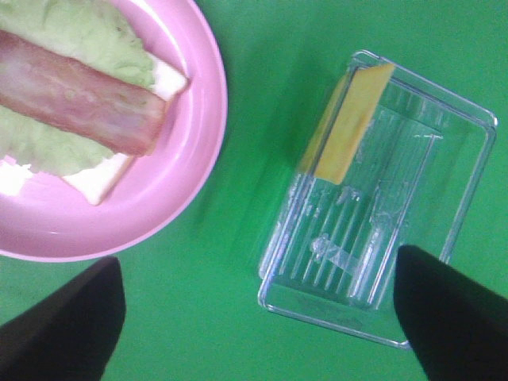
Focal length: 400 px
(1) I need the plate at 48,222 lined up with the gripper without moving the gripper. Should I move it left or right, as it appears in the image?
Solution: right
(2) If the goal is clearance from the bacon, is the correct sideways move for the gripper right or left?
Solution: right
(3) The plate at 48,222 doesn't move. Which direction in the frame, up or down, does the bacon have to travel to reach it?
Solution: down
